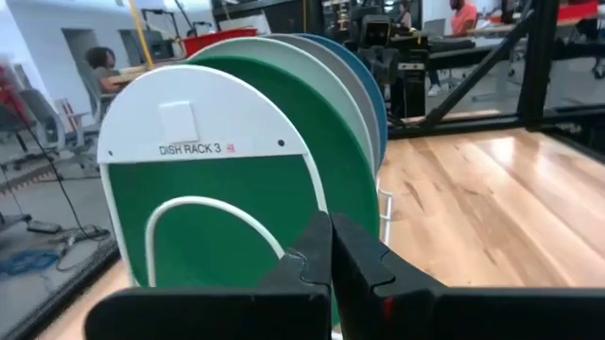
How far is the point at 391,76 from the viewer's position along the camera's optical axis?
514 mm

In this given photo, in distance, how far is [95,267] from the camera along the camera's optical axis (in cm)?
41.9

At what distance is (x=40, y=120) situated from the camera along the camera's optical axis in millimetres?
3684

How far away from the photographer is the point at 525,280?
0.992 feet

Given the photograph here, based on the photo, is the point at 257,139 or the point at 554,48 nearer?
the point at 257,139

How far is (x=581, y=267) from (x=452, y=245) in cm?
12.0

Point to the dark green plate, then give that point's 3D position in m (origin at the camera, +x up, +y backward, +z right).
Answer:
(321,123), at (0.034, -0.209, 0.012)

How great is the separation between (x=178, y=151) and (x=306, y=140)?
87 mm

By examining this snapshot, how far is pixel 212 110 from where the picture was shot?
188 mm

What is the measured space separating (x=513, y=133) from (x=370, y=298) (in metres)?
0.755

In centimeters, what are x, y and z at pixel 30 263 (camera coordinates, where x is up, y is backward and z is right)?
(-60.8, -205.3, -185.8)

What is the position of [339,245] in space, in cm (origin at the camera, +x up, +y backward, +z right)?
(-2.0, -8.5, 1.0)

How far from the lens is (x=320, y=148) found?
0.690 feet

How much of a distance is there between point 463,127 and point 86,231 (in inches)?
106.95

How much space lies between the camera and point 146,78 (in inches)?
7.46

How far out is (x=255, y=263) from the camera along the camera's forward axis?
0.234 m

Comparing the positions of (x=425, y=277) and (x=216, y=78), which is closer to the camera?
(x=425, y=277)
